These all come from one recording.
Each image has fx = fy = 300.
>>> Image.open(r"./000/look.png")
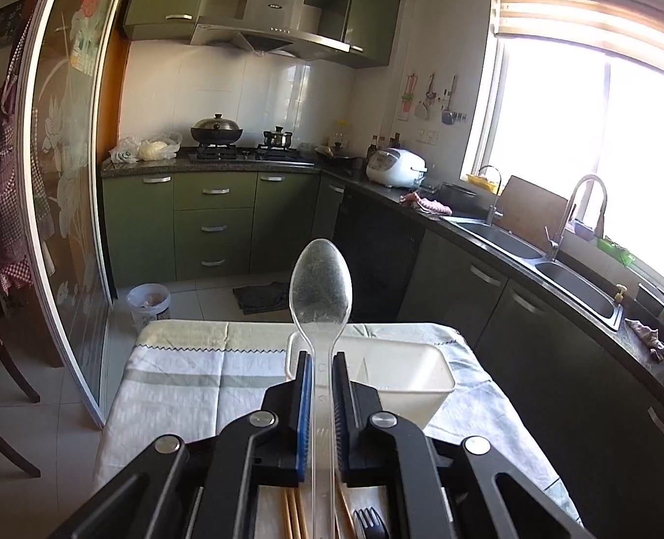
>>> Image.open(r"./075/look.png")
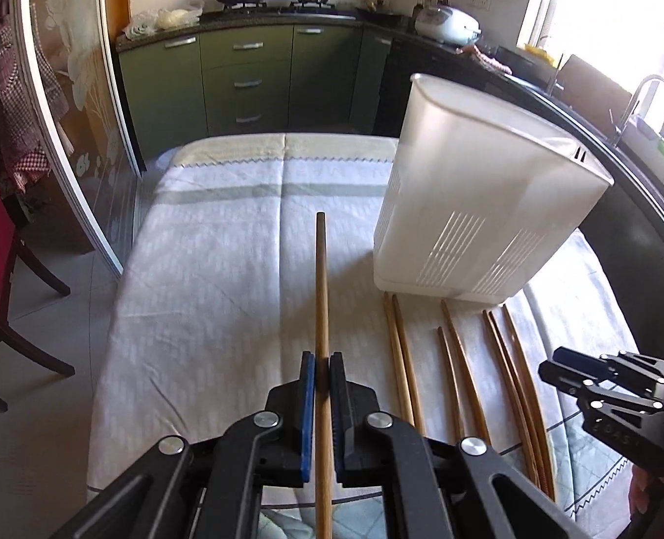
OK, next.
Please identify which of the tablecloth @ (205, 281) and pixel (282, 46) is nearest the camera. tablecloth @ (205, 281)
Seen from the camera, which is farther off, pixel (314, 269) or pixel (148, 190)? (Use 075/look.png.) pixel (148, 190)
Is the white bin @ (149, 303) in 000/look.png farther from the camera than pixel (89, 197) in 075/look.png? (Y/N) Y
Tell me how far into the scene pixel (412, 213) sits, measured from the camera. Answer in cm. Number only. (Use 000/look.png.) 118
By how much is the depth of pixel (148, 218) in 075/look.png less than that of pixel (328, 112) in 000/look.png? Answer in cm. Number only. 190
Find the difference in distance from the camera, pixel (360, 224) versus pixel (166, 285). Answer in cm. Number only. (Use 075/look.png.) 7
